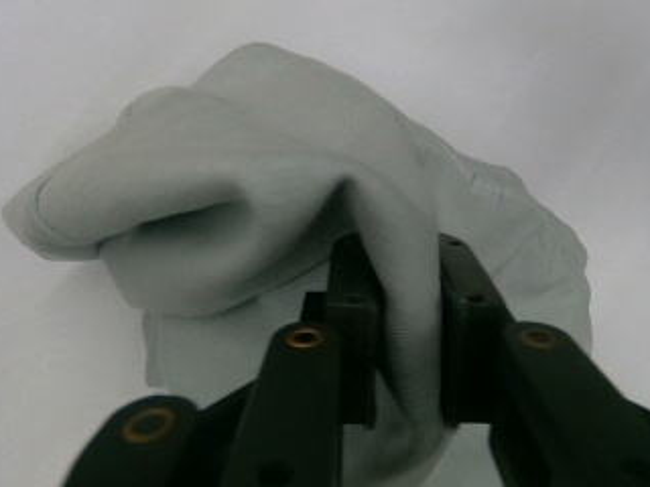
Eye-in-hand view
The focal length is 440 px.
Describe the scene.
A black two-fingered gripper pinches a fold of crumpled grey-green fabric. The fabric lies bunched up on a plain, pale surface. Nothing else is in view.
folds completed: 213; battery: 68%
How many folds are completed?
213 folds
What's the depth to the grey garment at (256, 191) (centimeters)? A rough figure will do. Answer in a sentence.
Along the camera's viewing axis, the grey garment at (256, 191) is 9 centimeters out.
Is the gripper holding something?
Yes, a fold of fabric.
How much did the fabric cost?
I can't tell its price from a photo.
